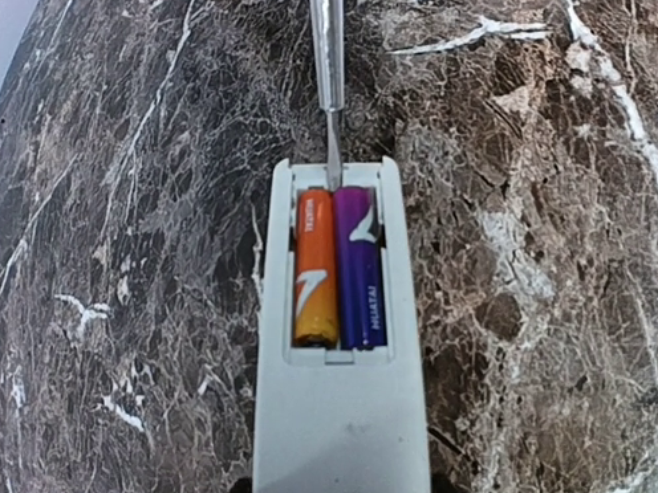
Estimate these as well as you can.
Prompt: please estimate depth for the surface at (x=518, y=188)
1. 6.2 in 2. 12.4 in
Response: 1

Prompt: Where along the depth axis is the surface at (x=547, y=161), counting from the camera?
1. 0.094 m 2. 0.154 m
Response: 2

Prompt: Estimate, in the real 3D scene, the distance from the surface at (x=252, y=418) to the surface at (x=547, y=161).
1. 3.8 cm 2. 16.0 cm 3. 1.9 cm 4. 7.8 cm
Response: 2

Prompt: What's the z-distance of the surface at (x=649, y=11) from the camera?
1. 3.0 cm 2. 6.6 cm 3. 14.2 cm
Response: 3

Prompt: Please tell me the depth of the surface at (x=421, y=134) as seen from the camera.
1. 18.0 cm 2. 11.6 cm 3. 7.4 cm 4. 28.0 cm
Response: 1

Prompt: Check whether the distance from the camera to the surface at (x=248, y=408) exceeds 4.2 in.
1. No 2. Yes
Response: 2

